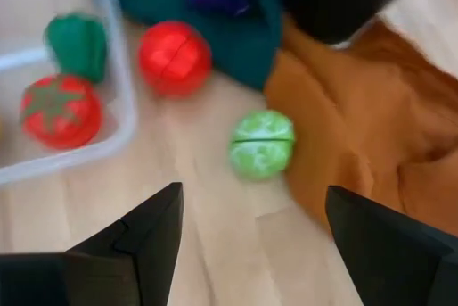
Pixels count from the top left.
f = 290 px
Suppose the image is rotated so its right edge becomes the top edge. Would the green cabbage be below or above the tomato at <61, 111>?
above
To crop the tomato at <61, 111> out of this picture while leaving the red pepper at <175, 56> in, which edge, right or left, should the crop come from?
left
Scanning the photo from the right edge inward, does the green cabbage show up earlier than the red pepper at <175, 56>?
yes
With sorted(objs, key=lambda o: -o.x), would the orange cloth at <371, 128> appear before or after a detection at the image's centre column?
before
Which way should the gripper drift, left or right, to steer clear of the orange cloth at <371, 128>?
left
